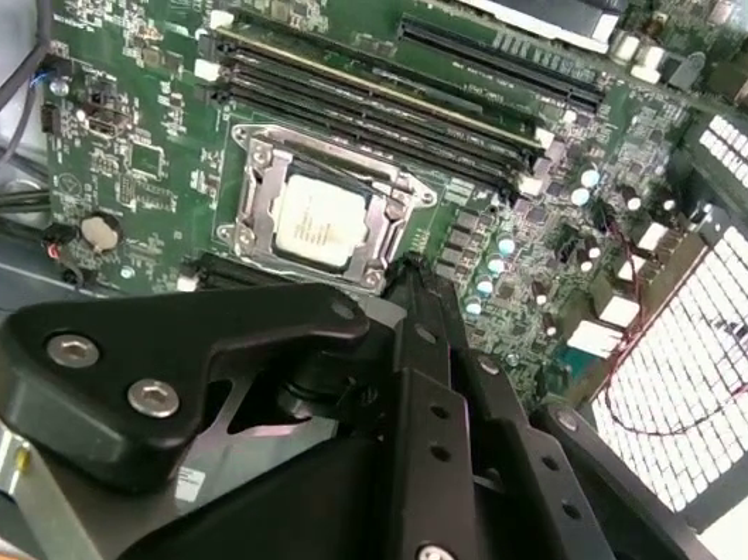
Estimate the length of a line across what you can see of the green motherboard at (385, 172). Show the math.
Physical span: about 26.8 cm
Edge pixels: (60, 85), (609, 232)
Span in pixels = sqrt((609 - 60)^2 + (232 - 85)^2) = 568 px
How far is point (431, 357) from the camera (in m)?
0.12
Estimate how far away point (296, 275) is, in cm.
31.0
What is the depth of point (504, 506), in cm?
8.9
